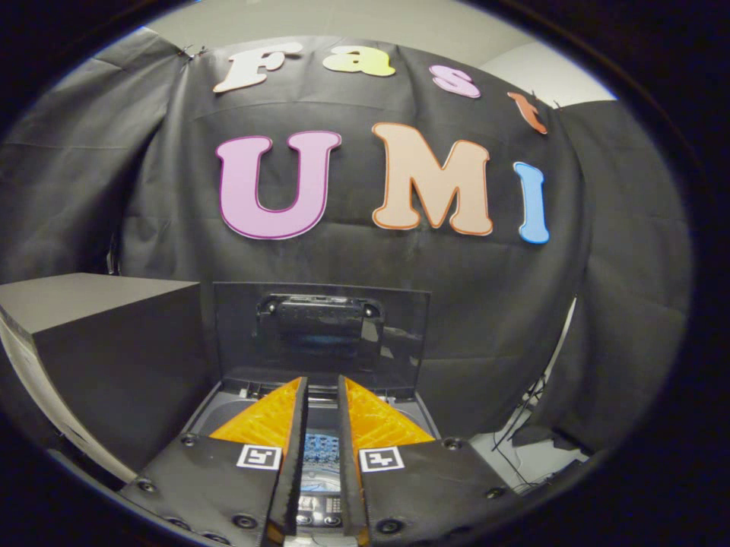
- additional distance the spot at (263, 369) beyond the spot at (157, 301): 144 millimeters
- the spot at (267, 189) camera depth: 508 millimeters
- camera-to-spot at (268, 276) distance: 550 millimeters
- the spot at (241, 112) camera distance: 461 millimeters
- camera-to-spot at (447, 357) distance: 616 millimeters
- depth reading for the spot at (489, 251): 590 millimeters
